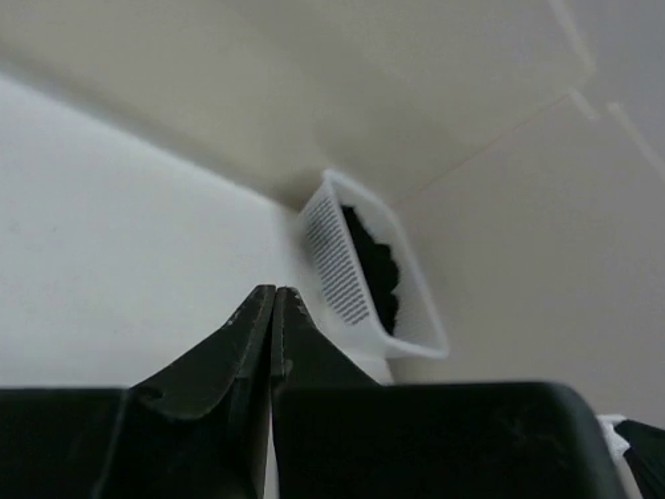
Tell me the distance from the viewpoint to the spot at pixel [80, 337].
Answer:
496 mm or so.
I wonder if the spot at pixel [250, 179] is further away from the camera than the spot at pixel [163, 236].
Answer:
Yes
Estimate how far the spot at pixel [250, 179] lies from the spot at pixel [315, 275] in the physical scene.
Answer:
Best guess: 203 mm.
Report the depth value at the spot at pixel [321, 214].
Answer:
918 mm.
